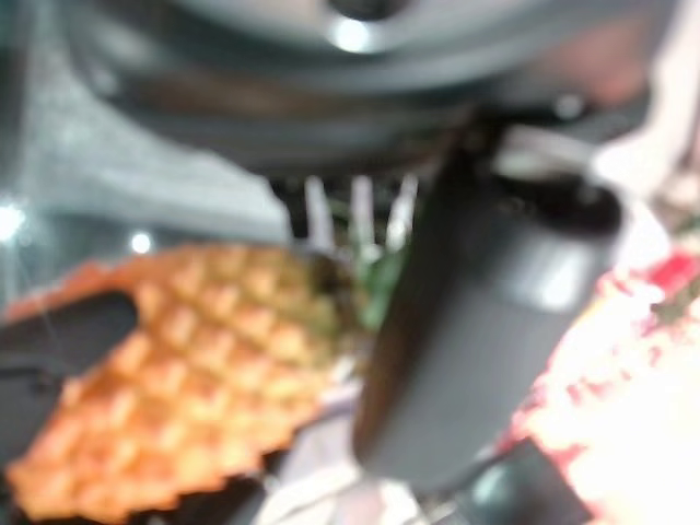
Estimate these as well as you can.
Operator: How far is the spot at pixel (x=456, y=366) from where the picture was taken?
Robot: Roughly 2.4 in from the viewpoint.
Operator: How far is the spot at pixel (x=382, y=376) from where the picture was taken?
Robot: Roughly 3.0 in from the viewpoint.
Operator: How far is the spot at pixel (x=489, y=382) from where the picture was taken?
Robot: Roughly 2.4 in from the viewpoint.
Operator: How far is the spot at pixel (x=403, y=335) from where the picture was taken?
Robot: Roughly 2.7 in from the viewpoint.
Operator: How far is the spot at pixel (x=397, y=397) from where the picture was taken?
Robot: Roughly 2.9 in from the viewpoint.
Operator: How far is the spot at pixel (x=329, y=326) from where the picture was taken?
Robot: Roughly 4.8 in from the viewpoint.
